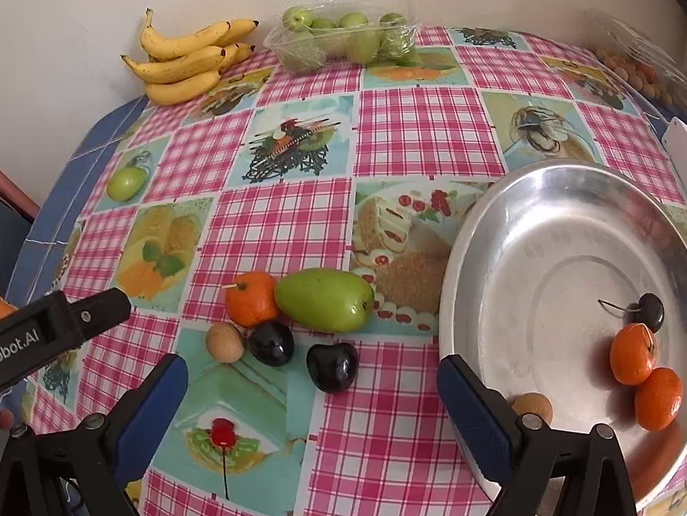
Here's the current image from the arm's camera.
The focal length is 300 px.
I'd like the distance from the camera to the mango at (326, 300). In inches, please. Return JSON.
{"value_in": 6.2}
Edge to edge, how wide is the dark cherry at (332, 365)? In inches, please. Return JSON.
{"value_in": 1.0}
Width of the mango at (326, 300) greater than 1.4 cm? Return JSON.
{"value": true}
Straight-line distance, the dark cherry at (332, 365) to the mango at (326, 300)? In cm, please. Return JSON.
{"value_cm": 3.4}
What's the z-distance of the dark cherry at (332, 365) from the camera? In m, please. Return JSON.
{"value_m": 0.152}
